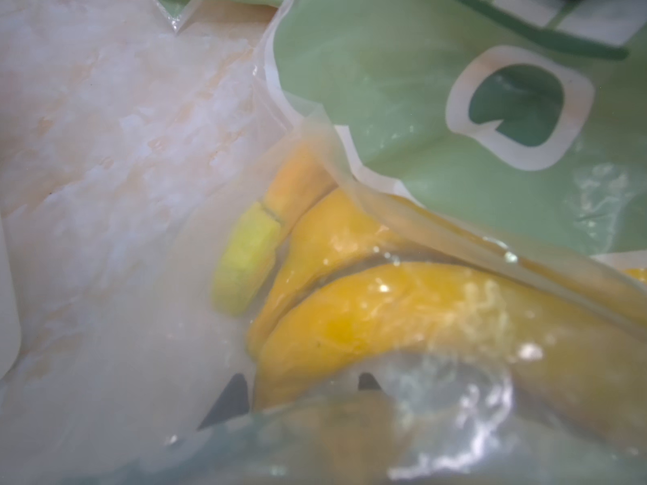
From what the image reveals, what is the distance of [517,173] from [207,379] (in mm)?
131

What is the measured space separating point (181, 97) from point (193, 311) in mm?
132

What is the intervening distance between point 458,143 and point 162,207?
0.14 m

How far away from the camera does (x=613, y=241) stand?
0.270ft

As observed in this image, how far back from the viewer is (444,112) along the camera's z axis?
10.2 cm

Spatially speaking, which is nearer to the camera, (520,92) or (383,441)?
(383,441)

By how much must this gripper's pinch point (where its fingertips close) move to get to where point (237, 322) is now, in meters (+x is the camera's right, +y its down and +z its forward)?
(-0.031, -0.016, 0.021)

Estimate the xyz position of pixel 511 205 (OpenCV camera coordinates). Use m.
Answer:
(0.057, -0.011, 0.087)

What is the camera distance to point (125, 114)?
160 mm

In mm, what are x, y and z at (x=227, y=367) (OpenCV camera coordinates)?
(-40, 48, 110)

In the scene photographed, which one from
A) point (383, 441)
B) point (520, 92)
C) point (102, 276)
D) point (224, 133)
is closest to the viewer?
point (383, 441)

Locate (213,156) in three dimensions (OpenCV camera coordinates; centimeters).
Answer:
(-6.4, -4.6, 15.1)

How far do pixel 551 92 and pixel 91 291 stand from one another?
0.19 metres

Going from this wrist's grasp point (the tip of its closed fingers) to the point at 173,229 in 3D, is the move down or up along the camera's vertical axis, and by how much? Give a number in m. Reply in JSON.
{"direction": "up", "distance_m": 0.054}

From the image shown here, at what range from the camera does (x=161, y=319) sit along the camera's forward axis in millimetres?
115

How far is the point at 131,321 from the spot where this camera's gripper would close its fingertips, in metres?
0.08

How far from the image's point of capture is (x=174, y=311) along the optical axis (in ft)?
0.38

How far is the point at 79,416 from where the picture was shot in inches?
3.90

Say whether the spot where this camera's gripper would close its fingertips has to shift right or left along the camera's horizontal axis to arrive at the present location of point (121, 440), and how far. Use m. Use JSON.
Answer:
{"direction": "left", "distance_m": 0.068}

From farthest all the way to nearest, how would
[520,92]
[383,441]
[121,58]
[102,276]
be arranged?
[121,58]
[102,276]
[520,92]
[383,441]

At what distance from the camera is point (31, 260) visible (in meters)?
0.12

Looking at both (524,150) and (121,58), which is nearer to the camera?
(524,150)

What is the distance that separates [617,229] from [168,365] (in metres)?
0.16

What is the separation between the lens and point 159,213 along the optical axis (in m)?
0.14

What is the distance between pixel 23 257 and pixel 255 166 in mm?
120

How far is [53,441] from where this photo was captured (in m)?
0.10
